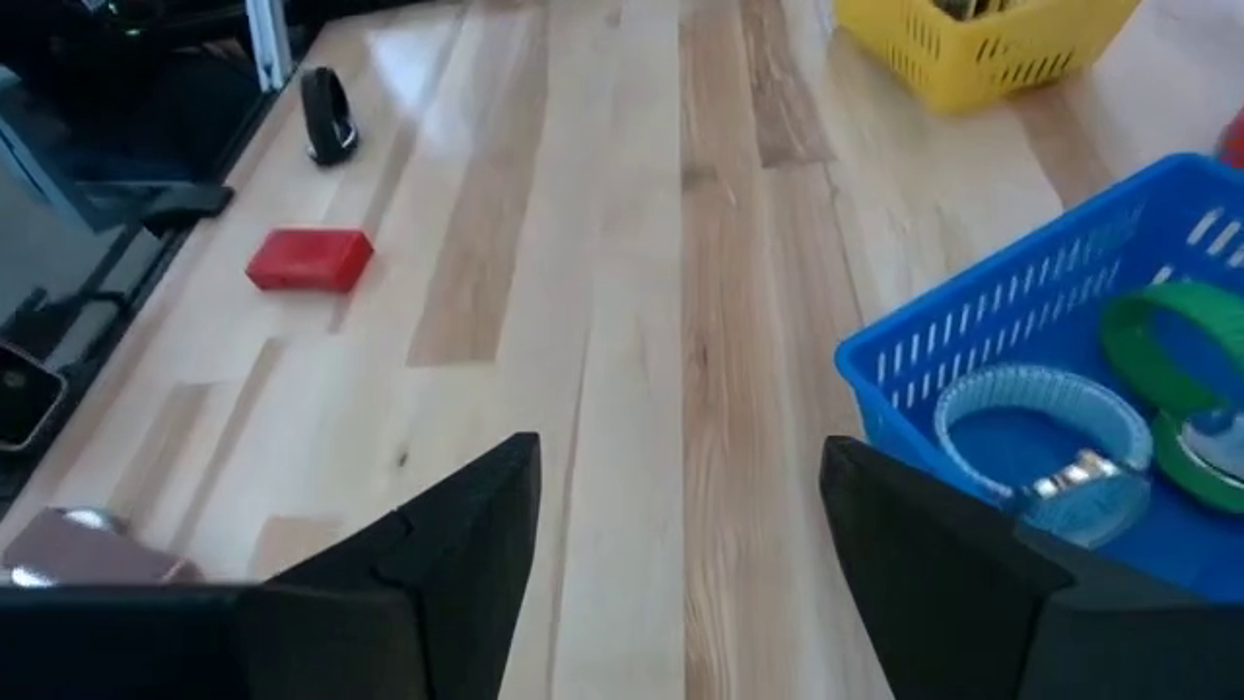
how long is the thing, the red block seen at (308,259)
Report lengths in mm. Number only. 65
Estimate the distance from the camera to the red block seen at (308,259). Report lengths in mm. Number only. 344
